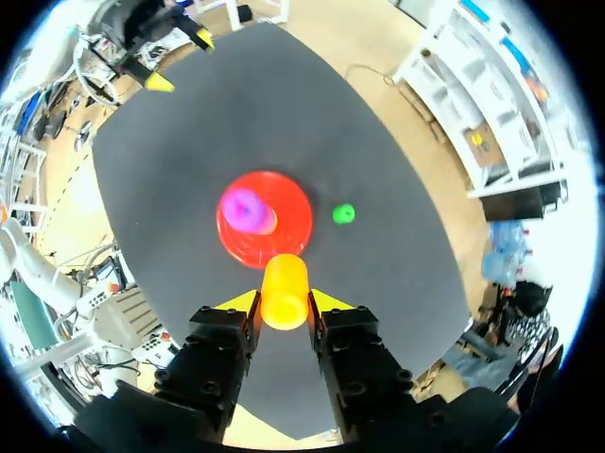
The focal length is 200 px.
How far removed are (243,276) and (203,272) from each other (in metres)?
0.081

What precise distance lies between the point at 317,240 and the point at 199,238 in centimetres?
22.3

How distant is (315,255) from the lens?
1.199 ft

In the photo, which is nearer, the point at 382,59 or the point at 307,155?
the point at 307,155

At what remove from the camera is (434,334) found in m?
0.368

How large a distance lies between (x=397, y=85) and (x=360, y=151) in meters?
1.406

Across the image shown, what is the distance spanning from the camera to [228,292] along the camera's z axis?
1.162 feet

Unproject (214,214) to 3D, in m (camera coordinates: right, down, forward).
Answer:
(-0.145, -0.011, 0.358)

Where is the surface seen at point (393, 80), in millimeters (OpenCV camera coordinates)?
(825, -1128, 1155)

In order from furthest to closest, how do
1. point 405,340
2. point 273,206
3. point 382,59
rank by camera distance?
point 382,59, point 405,340, point 273,206

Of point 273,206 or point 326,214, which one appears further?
point 326,214

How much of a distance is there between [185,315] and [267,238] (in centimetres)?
25.1

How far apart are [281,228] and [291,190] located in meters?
0.069

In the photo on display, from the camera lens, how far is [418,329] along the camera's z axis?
14.47 inches

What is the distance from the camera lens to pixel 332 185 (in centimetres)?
37.1

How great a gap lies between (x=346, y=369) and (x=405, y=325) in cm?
44.3

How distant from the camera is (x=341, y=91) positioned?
0.378 metres

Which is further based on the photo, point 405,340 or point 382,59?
point 382,59

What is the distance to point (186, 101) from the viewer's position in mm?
362

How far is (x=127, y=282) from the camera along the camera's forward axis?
73.7 centimetres

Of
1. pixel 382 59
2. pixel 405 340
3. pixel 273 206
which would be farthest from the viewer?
pixel 382 59

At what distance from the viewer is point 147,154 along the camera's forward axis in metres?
0.355

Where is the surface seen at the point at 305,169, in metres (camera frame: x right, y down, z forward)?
(0.028, -0.097, 0.370)
